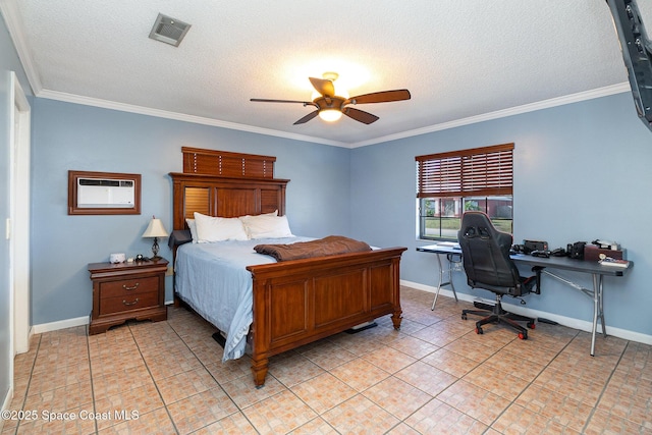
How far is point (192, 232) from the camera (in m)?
4.00
